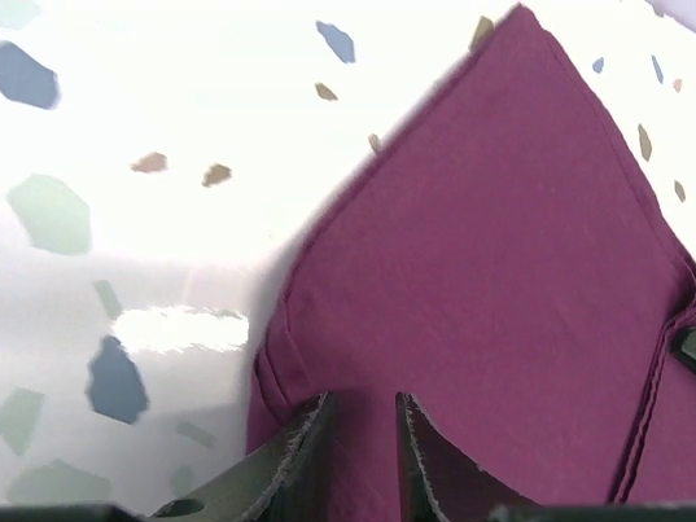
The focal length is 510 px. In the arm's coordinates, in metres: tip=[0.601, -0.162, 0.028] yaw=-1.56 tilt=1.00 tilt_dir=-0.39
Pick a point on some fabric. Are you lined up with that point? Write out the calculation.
Fabric: pixel (450, 238)
Going straight down, the gripper lands at: (352, 395)
Offset right in the image ≈ 0.038 m
Offset up in the image ≈ 0.053 m
Image right, in the arm's axes = (cos(yaw), sin(yaw)) = (cos(-1.56), sin(-1.56)) = (0.011, -1.000)
Image up, in the arm's axes = (-sin(yaw), cos(yaw)) = (1.000, 0.011)
Move = offset right × image right + offset up × image up = 0.038 × (0.011, -1.000) + 0.053 × (1.000, 0.011) = (0.053, -0.037) m
New position = tip + move = (0.601, -0.162) + (0.053, -0.037) = (0.654, -0.199) m
Distance to move = √(0.053² + (-0.037)²) = 0.065 m
Lined up (within 0.02 m)? 0.065 ≥ 0.02, so no
